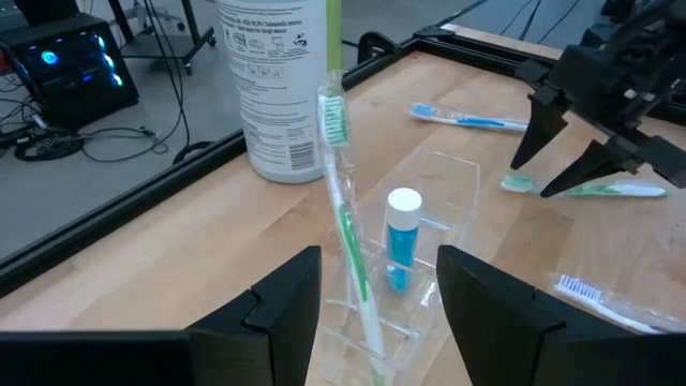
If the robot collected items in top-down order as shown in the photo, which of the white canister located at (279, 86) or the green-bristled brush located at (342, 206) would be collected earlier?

the white canister

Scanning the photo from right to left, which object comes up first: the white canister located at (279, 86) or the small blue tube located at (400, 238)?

the small blue tube

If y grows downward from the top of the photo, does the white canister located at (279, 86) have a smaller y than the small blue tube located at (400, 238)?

yes

